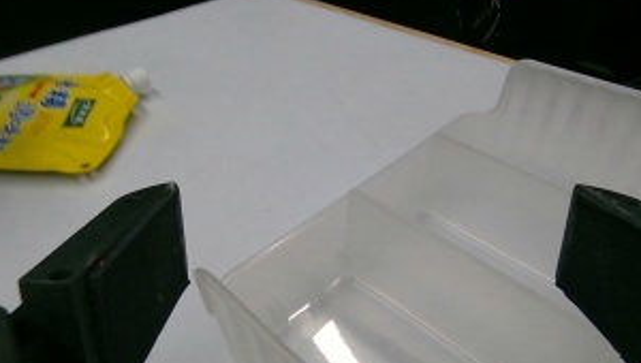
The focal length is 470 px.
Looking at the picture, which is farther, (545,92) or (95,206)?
(95,206)

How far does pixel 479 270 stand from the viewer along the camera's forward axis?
188 mm

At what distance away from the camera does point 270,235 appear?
290mm

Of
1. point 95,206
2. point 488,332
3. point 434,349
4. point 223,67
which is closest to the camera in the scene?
point 488,332

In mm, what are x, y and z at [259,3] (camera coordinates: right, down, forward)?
(-85, -250, 656)

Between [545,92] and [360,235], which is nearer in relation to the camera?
[360,235]

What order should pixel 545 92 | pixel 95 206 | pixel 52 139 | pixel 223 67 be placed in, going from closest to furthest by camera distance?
pixel 545 92, pixel 95 206, pixel 52 139, pixel 223 67

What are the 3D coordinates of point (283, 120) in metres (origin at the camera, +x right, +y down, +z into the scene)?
(-0.032, -0.052, 0.401)

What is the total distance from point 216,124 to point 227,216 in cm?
11.9

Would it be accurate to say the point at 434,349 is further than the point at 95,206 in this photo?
No

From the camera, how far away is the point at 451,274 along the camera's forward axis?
202 mm

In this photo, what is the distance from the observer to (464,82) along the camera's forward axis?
451 mm

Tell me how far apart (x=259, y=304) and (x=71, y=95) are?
0.287 m

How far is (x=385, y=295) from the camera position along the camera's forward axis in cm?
24.9

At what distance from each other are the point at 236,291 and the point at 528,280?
0.160 m

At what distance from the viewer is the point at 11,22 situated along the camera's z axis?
2.668ft

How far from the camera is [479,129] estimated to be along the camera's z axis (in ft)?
0.991

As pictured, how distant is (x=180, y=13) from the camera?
0.623 meters

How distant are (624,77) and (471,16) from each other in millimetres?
596

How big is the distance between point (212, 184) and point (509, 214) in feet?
0.652

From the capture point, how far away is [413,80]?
0.456m

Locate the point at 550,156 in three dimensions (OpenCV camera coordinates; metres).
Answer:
(0.142, -0.015, 0.283)

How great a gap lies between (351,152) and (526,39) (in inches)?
67.31
